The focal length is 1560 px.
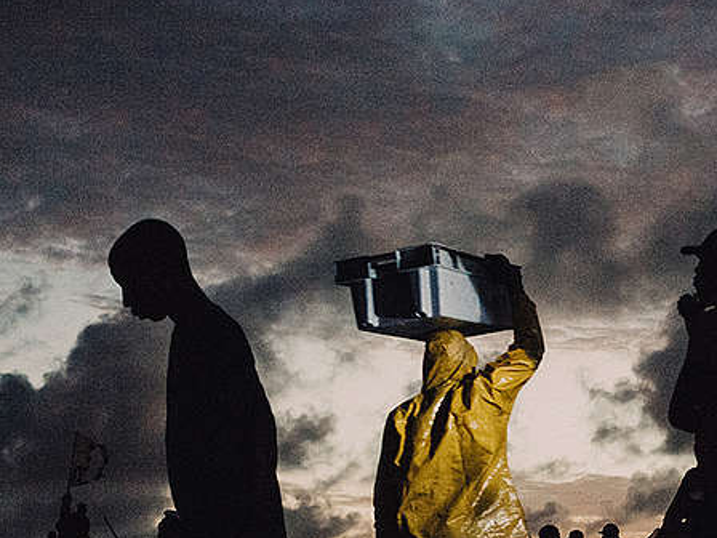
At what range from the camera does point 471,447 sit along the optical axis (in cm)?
648

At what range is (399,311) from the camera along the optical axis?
6948 mm

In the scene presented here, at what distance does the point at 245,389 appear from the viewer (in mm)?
4915

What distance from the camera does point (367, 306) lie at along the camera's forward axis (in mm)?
7059

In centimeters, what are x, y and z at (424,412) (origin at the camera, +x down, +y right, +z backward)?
(60, 28, -654)

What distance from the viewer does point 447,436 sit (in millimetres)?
6458

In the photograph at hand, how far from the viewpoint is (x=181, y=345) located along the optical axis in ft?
16.1

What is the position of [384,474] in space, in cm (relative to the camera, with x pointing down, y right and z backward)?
(88, 11, -665)

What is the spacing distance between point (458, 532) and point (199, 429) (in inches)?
73.1

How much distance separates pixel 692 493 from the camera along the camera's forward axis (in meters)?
5.58

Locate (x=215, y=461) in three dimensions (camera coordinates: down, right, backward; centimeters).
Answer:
(59, -44, -484)

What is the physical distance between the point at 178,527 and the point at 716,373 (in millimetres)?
2021

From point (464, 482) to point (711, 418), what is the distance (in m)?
1.29

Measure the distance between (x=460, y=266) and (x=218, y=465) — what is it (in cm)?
229

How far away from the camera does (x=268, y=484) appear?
488 cm

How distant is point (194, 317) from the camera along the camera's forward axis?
4.93 metres

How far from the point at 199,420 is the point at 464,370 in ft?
6.66
